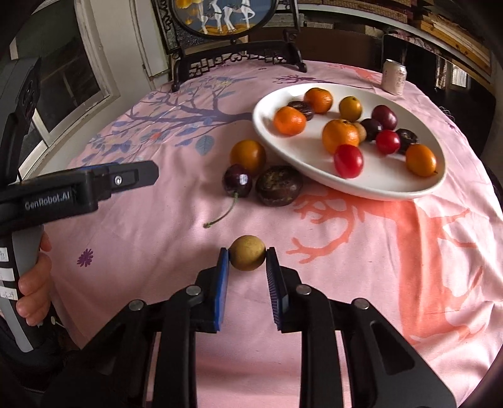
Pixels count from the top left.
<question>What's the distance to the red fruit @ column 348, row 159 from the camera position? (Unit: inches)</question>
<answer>5.9 in.</answer>
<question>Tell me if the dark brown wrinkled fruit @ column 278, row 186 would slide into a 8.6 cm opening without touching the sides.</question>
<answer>Yes.</answer>
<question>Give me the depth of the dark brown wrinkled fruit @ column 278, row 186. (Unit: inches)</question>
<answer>6.1 in.</answer>
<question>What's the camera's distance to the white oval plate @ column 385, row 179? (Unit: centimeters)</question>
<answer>16.2 cm.</answer>
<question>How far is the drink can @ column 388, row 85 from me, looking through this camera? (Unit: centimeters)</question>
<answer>31.9 cm.</answer>
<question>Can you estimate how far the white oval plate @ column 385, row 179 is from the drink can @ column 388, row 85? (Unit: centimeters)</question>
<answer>37.9 cm.</answer>
